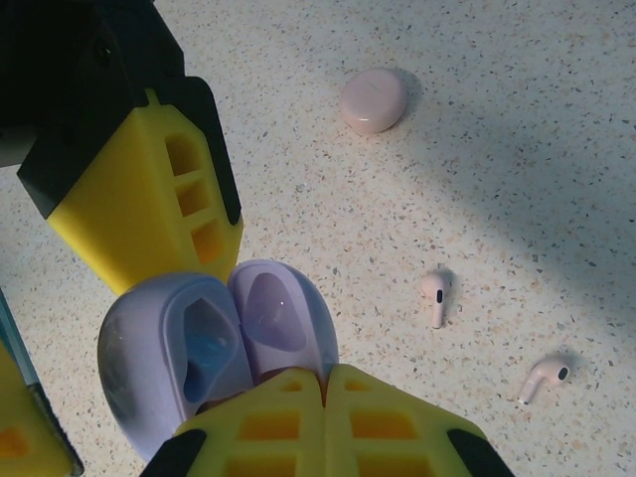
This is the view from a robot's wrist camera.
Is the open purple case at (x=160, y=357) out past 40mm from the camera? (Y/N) Y
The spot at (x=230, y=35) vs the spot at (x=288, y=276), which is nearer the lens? the spot at (x=288, y=276)
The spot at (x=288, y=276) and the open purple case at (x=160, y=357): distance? 29mm
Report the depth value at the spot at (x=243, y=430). 67mm
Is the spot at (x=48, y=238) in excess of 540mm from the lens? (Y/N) N
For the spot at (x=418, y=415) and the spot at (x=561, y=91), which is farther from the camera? the spot at (x=561, y=91)
